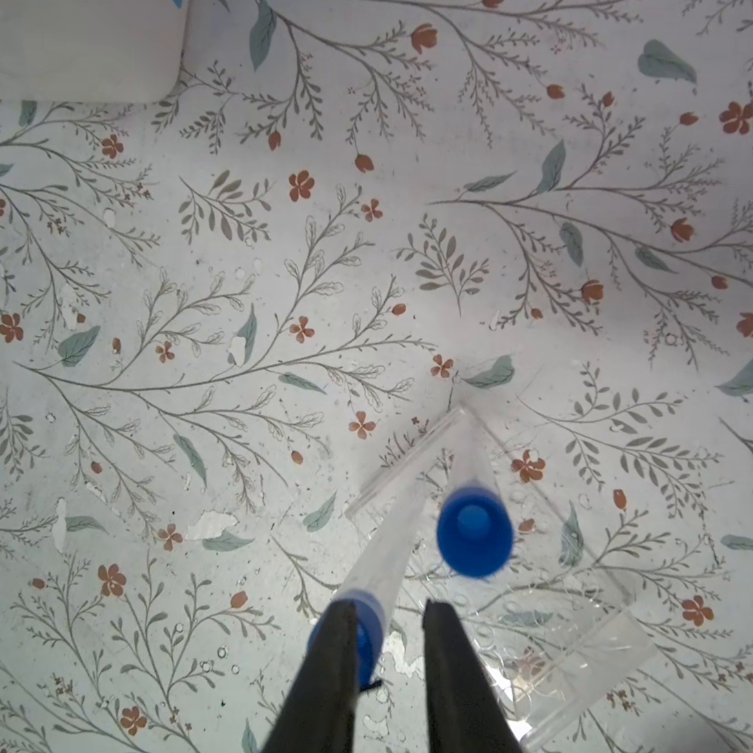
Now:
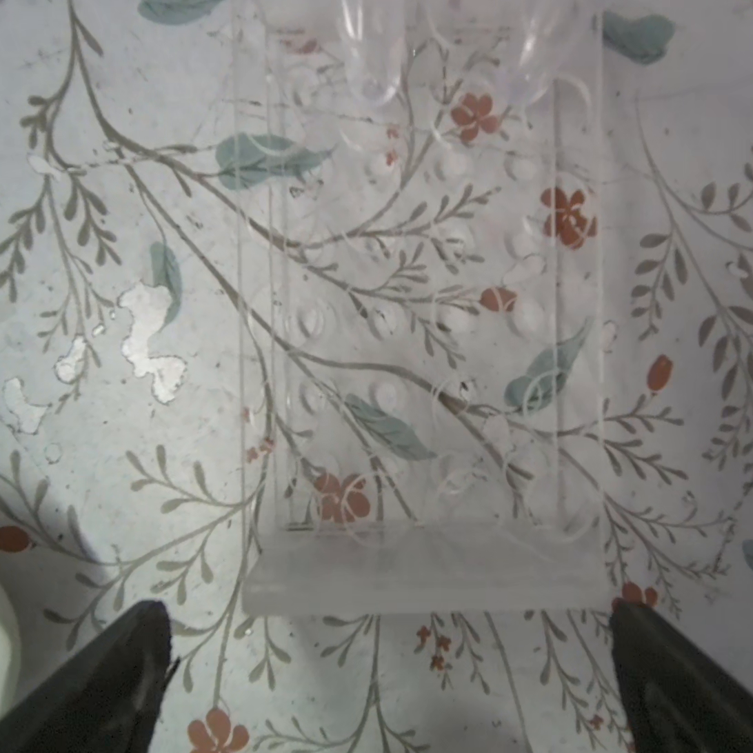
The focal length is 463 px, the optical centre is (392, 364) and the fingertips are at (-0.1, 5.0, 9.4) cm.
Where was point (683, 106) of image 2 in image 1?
[539, 382]
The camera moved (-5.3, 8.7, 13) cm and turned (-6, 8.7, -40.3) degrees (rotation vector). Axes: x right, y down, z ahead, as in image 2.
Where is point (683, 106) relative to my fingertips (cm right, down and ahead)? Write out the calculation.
Match in image 1: (539, 382)
Lens distortion: small
Corrected for the turn = (539, 382) rotated by (6, -8.7, 40.3) degrees = (441, 402)
Disparity in y = 402 - 106 = 296 px
Pixels from centre = 402 - 364 = 38 px
Depth = (focal length * move down - pixels from centre * move ahead) / disparity = (463 * 8.7 - 38 * 13) / 296 = (4028.1 - 494) / 296 = 3534.1 / 296 = 11.9 cm
Right of the camera ~ 7.5 cm
Down from the camera ~ -6.2 cm
From the fingertips = (right, down, depth) - fingertips = (7.5, -6.2, 11.9) - (-0.1, 5.0, 9.4) = (7.6, -11.2, 2.5) cm
Would the fingertips close on that exact spot? no
